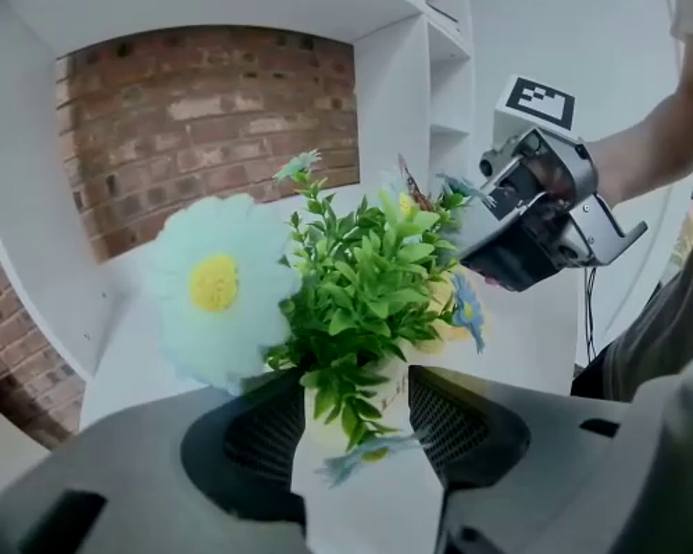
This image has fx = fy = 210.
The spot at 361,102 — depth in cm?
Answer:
47.9
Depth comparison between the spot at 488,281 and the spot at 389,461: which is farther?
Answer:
spot at 488,281
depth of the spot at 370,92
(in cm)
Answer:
44.3
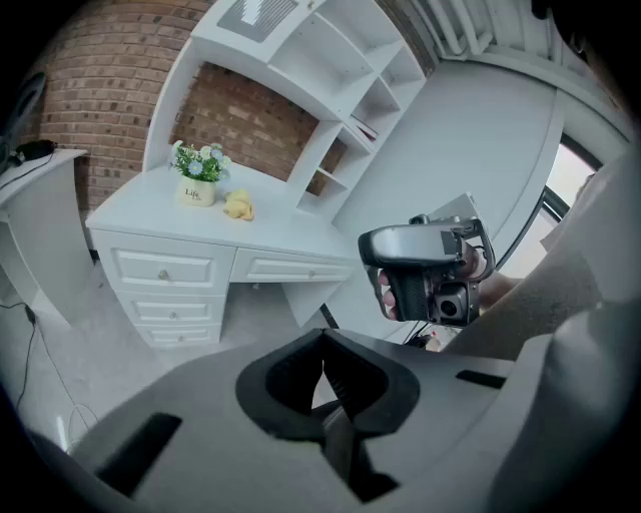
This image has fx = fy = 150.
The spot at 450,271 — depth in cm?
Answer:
12.9
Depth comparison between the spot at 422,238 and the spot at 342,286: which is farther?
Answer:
spot at 342,286
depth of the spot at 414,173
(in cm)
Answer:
80.6
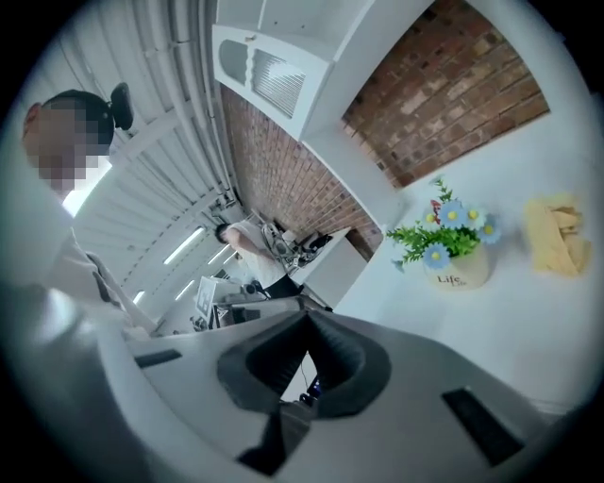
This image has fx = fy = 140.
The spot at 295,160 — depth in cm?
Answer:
106.3
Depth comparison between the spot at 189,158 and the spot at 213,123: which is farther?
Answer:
spot at 189,158
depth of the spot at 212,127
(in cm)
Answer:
121.5
